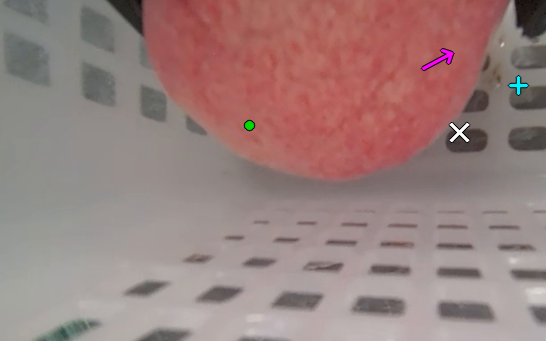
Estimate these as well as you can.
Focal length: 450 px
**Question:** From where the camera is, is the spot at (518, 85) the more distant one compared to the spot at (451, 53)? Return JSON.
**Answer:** {"answer": true}

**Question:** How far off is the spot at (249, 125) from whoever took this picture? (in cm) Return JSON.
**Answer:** {"answer_cm": 8.3}

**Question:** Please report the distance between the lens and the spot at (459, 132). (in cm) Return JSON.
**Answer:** {"answer_cm": 11.8}

